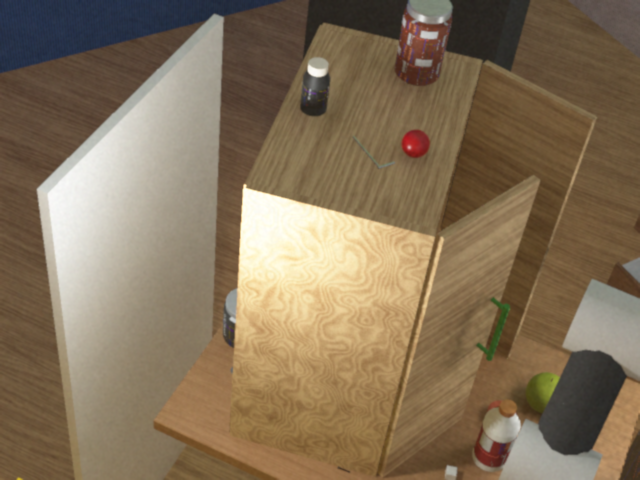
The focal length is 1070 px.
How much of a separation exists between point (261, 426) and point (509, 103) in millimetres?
719

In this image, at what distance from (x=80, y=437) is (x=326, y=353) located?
681 mm

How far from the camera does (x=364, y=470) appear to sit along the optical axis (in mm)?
1935

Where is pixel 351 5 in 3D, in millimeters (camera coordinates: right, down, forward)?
(93, -693, 3154)

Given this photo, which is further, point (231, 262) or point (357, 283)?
point (231, 262)

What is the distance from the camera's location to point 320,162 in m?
1.58

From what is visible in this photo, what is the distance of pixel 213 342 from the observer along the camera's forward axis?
2.12 m

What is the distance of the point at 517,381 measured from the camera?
2123 mm

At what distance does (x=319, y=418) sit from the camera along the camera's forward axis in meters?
1.86

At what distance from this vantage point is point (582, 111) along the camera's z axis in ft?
5.65

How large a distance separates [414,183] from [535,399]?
0.67 metres

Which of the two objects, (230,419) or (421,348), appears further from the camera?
(230,419)

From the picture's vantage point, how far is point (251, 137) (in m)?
3.77

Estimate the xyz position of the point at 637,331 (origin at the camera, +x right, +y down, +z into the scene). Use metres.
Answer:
(0.431, 0.124, 1.449)

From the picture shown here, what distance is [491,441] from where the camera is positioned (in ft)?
6.26

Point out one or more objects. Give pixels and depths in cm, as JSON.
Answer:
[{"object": "ball", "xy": [415, 143], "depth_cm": 157.3}]

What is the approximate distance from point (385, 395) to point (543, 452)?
0.35 metres

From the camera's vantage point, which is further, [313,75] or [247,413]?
[247,413]
